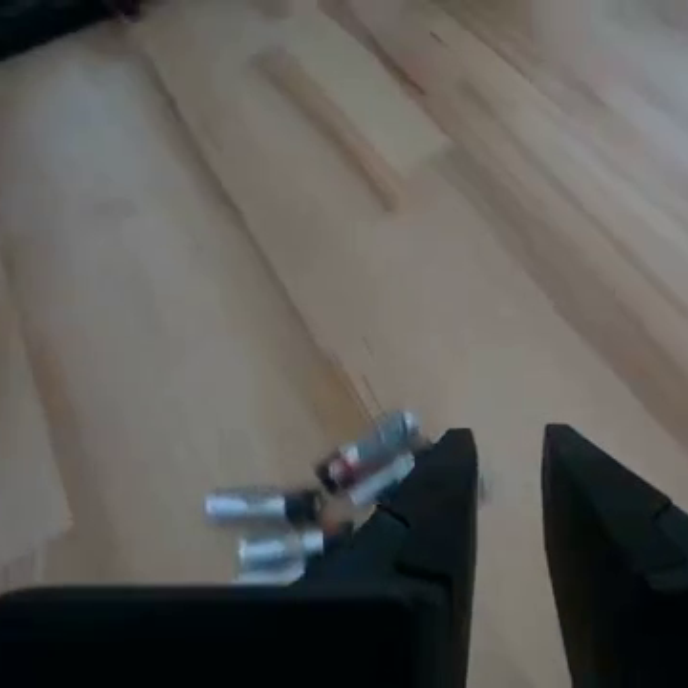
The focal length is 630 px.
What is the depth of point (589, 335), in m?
0.306
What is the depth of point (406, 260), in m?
0.342
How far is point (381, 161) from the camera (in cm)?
38.5
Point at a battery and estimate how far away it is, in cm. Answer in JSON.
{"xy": [360, 457], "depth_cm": 27.8}
